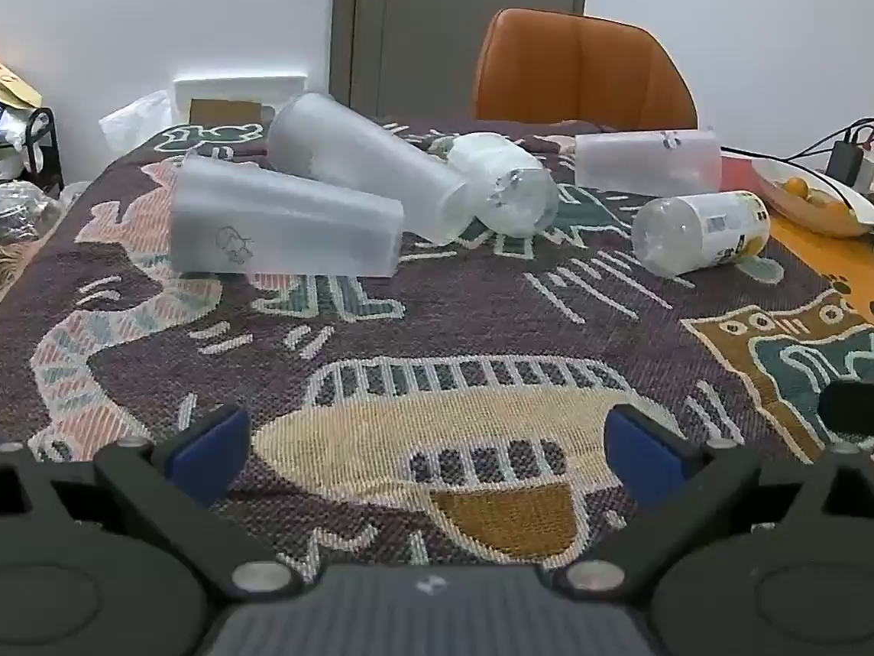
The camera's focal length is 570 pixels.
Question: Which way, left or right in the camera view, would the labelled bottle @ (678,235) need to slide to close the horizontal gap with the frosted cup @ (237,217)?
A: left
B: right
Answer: A

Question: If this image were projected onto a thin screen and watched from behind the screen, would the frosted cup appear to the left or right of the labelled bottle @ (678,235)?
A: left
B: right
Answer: B

